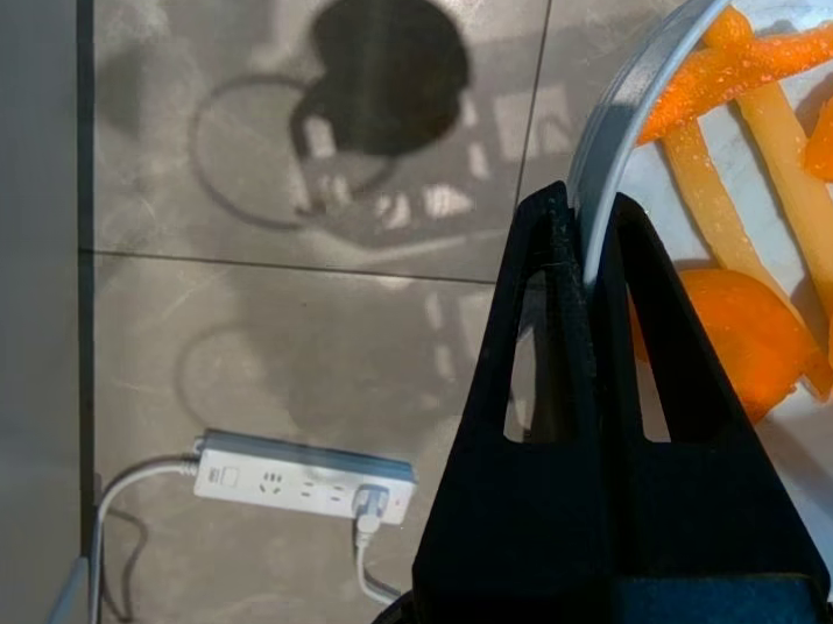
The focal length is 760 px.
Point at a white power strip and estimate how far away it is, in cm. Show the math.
Location: (256, 469)
Edge pixels: (199, 462), (413, 494)
Apparent size = sqrt((413 - 199)**2 + (494 - 462)**2) = 216 px
True size ~ 20.9 cm
Depth = focal length * true size / apparent size = 760 * 20.9 / 216 = 73.5 cm
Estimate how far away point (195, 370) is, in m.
0.71
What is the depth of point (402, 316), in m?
0.74
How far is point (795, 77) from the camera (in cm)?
14.4
